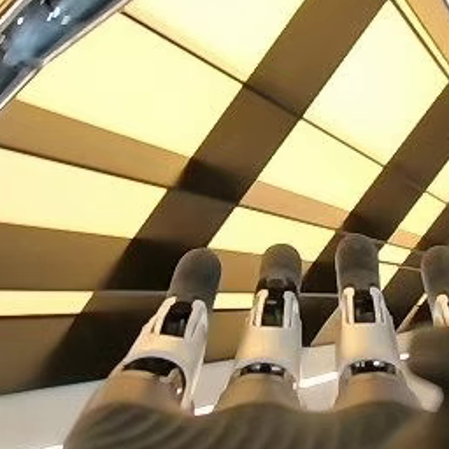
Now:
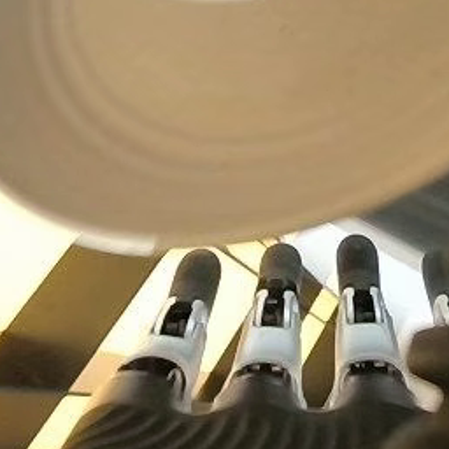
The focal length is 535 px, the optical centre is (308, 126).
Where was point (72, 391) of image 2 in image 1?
[301, 124]
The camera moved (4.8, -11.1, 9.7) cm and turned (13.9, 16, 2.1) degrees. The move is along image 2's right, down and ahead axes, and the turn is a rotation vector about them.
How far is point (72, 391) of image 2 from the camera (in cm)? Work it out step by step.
Same point in image 1: (301, 124)
Lens distortion: small
Corrected for the turn = (301, 124) rotated by (-13.9, -16, -2.1) degrees = (146, 263)
Shift in y = 263 - 391 = -128 px
Pixels from centre = 263 - 126 = 137 px
Depth = (focal length × move down - pixels from centre × move ahead) / shift = (535 × (-11.1) - 137 × 9.7) / (-128) = (-5938.5 - 1328.9) / (-128) = -7267.4 / (-128) = 56.8 cm
